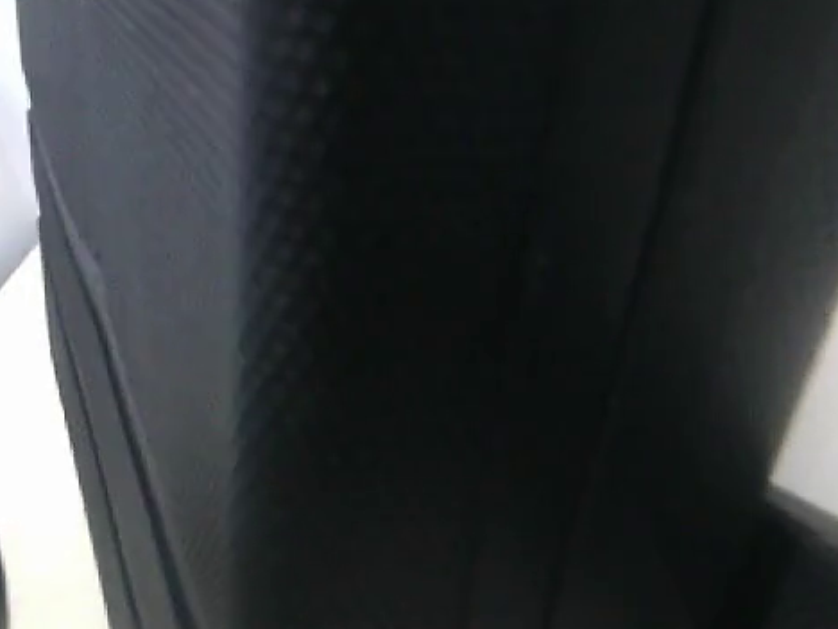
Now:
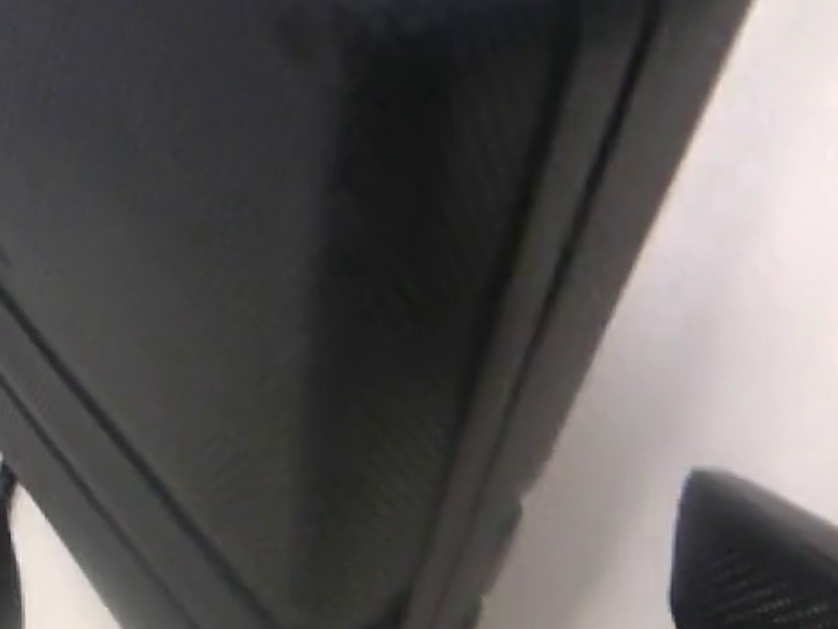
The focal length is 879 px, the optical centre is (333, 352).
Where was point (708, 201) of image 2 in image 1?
out of view
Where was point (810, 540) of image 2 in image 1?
on the gripper
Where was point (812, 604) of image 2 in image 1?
on the gripper
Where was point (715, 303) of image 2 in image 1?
out of view
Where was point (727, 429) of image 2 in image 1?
out of view
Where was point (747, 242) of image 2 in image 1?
out of view
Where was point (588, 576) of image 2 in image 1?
out of view
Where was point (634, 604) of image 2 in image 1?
out of view
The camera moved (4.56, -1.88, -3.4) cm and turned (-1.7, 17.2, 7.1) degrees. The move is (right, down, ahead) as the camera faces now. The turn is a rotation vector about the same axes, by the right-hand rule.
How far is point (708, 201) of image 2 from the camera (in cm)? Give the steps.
Match in image 1: out of view, so can't triangulate
Depth ≈ 27.3 cm
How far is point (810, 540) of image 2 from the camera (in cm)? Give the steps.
Match in image 1: it moves with the camera, so can't triangulate
Depth ≈ 9.2 cm
